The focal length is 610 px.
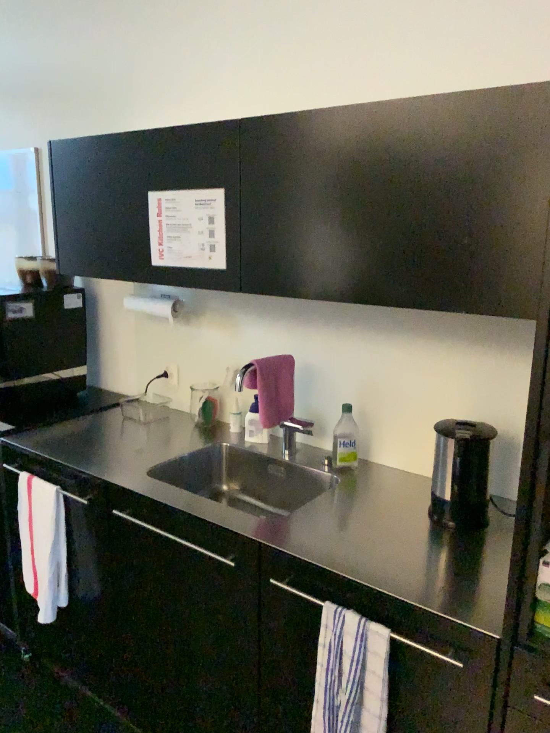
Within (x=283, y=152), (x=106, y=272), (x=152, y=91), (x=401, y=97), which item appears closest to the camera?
(x=283, y=152)

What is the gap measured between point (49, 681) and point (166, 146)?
1864 millimetres

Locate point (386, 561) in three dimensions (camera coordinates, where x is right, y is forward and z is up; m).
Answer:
(0.25, 1.33, -0.44)

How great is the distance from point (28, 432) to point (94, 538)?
53cm

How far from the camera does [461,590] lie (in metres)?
1.25

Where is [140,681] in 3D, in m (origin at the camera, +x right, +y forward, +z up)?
(-0.40, 1.81, -0.96)

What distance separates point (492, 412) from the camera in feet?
5.38

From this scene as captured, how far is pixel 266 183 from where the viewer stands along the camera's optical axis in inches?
61.2

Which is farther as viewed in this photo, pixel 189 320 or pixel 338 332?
pixel 189 320

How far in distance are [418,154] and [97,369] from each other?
1793mm

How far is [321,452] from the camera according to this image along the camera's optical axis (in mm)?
1981

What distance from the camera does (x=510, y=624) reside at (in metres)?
1.09

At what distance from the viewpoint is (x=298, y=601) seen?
1364 millimetres

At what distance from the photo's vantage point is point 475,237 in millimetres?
1254

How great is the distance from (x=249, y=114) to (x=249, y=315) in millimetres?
651

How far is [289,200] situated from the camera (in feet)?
4.98

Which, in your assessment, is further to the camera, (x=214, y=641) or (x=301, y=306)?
(x=301, y=306)

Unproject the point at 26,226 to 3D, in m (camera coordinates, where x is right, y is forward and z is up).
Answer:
(-1.13, 2.78, 0.60)

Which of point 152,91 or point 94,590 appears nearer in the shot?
point 94,590

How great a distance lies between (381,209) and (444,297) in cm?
25

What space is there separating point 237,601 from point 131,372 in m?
1.27

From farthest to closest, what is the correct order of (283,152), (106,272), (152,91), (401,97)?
(152,91), (106,272), (401,97), (283,152)

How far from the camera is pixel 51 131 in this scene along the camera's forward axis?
2604 mm
